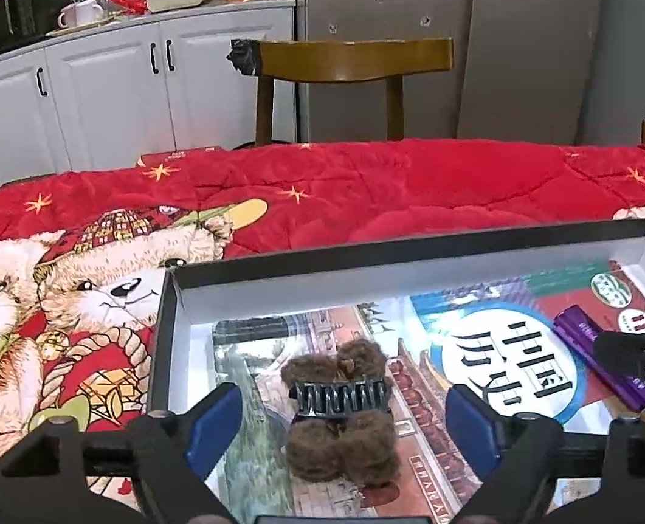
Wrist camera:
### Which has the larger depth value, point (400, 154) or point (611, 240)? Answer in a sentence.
The more distant is point (400, 154).

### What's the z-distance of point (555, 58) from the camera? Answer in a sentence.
I'd say 1173 mm.

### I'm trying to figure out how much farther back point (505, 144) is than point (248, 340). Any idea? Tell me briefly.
Looks like 211 mm.

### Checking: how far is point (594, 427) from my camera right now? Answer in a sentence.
I'd say 177 mm.

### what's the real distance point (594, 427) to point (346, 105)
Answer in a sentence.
The distance is about 1183 mm.

